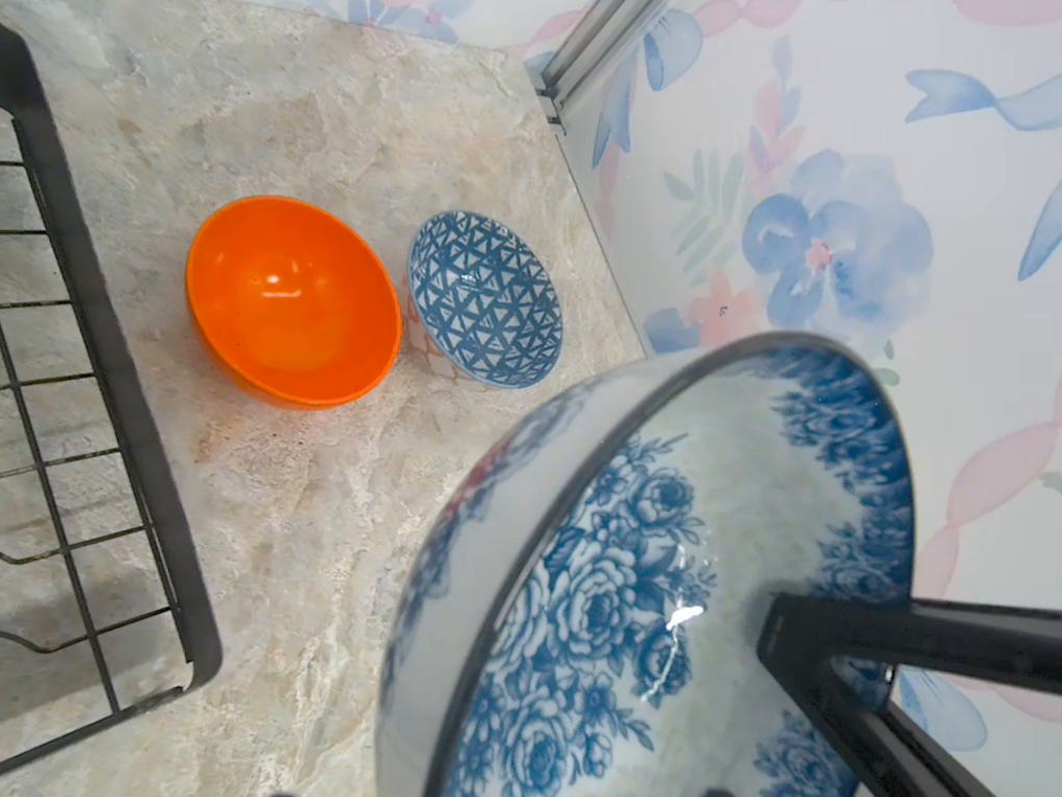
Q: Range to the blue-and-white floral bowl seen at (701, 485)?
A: 152 mm
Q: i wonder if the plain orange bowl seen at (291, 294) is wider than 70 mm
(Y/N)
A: Y
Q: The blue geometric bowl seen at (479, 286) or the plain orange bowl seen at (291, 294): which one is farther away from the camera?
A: the blue geometric bowl
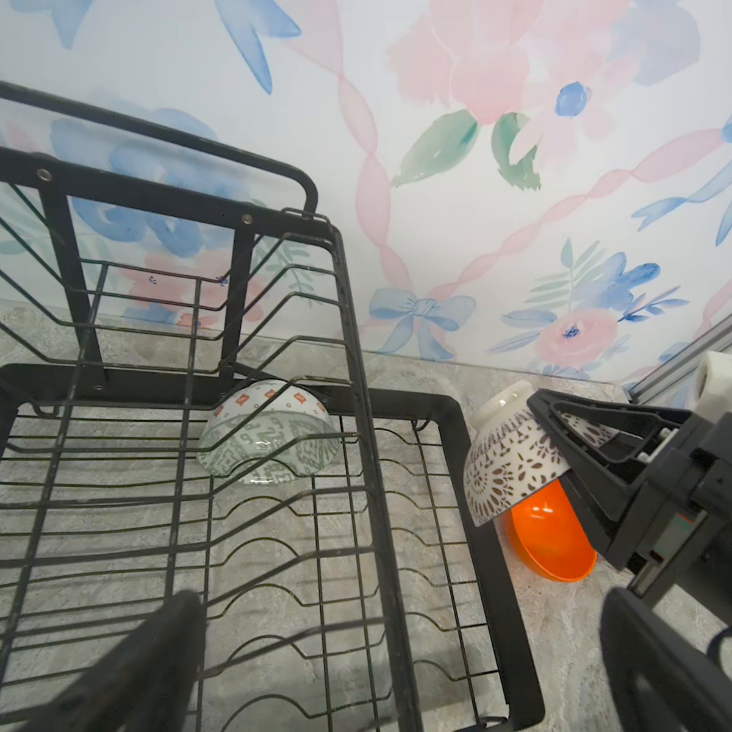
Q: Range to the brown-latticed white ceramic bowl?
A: 230 mm
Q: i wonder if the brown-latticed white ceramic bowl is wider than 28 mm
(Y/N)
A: Y
